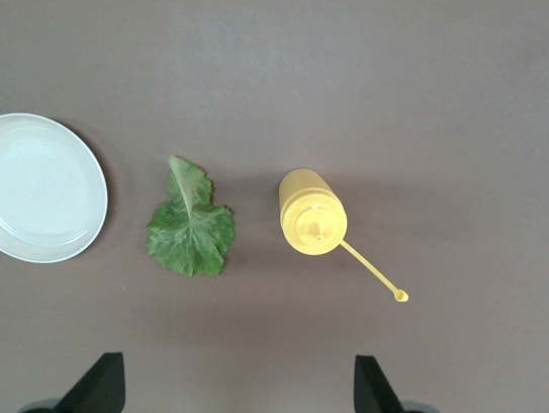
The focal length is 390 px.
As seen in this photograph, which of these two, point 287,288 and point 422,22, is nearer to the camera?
point 422,22

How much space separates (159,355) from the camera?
589mm

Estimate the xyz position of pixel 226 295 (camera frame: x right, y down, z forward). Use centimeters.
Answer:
(-7.0, 12.9, 56.7)

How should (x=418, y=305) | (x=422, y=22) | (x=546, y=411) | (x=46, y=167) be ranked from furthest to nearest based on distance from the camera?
(x=546, y=411) → (x=418, y=305) → (x=46, y=167) → (x=422, y=22)

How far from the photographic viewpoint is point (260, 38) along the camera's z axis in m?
0.490

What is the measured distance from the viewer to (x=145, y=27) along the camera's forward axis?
48.7 cm

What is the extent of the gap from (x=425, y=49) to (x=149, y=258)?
0.459 metres

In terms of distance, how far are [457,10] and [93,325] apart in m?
0.654

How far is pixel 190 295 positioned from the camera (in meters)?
0.567

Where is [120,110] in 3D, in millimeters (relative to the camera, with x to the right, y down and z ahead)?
(-199, -124, 508)

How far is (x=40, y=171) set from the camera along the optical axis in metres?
0.519

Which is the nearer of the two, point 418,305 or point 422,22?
point 422,22

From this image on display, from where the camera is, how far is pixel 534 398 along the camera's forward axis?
23.94 inches

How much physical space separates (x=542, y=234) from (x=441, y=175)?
172 millimetres

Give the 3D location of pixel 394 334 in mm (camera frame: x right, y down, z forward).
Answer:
(181, 192, 581)

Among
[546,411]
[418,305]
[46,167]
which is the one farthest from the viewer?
[546,411]

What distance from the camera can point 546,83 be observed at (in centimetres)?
50.2

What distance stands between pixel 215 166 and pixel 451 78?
12.66 inches

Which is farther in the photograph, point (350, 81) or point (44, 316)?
point (44, 316)

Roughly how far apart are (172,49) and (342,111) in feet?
0.747

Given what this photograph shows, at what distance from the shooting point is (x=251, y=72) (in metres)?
0.499

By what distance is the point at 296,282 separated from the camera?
562 millimetres

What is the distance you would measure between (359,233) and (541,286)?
0.282m
